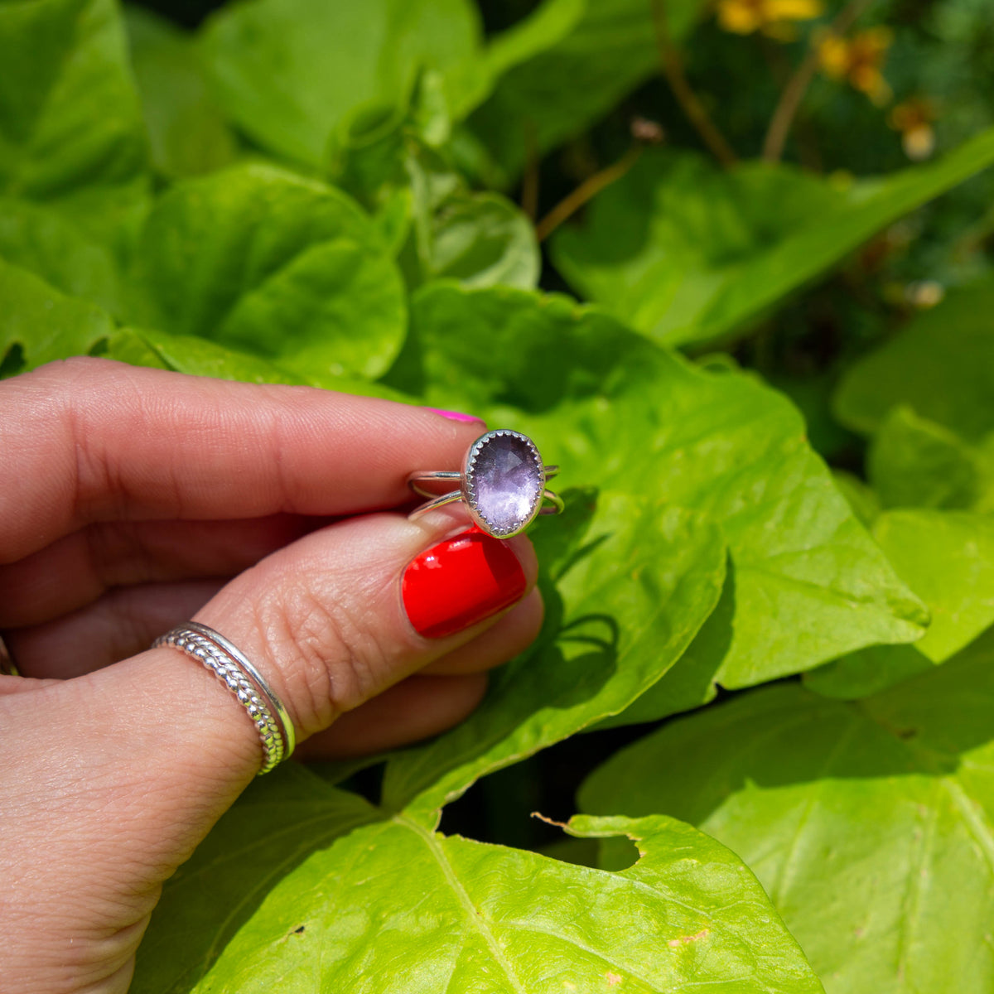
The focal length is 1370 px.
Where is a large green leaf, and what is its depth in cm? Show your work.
Pixel: (677, 464)
Opposite edges: (427, 289), (911, 639)
Size in the image = √((911 − 427)² + (639 − 289)²) = 597 px
True size ≈ 9.6 cm
Distance = focal length × true size / size in the image = 1370 × 9.6 / 597 = 22.0 cm
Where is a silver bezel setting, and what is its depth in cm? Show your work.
Pixel: (472, 488)
Opposite edges: (500, 428), (500, 538)
Size in the image = 538 − 428 = 110 px
True size ≈ 1.4 cm
Distance = focal length × true size / size in the image = 1370 × 1.4 / 110 = 17.4 cm
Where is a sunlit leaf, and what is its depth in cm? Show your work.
Pixel: (272, 272)
Opposite edges: (144, 230), (404, 318)
Size in the image = √((404 − 144)² + (318 − 230)²) = 274 px
True size ≈ 4.6 cm
Distance = focal length × true size / size in the image = 1370 × 4.6 / 274 = 23.0 cm
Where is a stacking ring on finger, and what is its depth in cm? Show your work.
Pixel: (239, 687)
Opposite edges: (185, 623), (291, 750)
Size in the image = √((291 − 185)² + (750 − 623)²) = 165 px
True size ≈ 2.1 cm
Distance = focal length × true size / size in the image = 1370 × 2.1 / 165 = 17.4 cm
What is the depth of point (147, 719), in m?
0.17
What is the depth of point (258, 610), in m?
0.18
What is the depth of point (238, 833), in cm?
19.4
